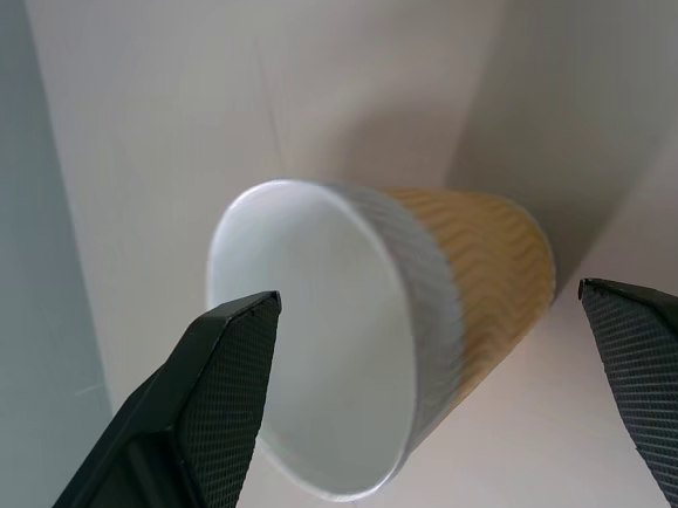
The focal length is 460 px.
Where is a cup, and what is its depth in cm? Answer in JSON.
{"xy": [412, 288], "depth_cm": 9.2}
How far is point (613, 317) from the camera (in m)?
0.092
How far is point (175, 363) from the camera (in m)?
0.068
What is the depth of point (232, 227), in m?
0.124
